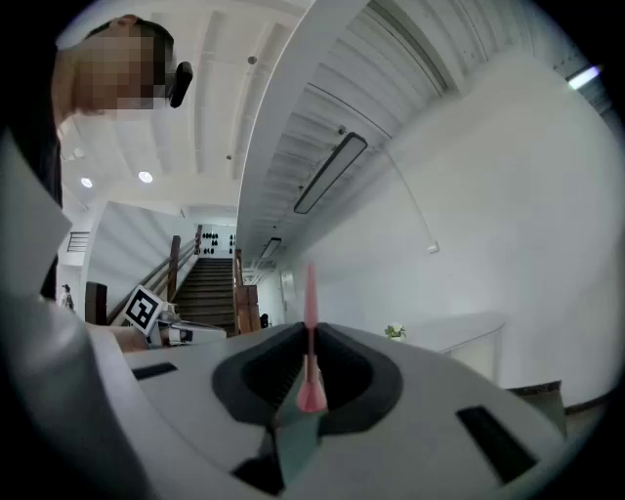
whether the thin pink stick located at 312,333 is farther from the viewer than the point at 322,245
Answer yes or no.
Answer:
no
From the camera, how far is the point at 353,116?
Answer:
1.12 metres
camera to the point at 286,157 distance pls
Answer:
1.50 metres
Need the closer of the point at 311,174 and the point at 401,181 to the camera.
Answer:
the point at 401,181
